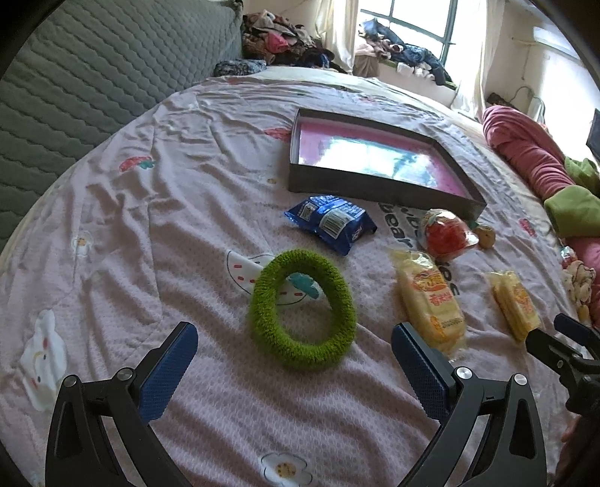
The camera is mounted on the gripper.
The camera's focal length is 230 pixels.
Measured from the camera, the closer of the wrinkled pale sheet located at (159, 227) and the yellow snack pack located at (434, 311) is the yellow snack pack.
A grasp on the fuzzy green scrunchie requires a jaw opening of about 3.0 inches.
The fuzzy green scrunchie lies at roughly 5.1 inches from the camera.
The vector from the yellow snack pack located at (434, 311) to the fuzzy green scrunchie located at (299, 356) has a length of 3.9 inches.
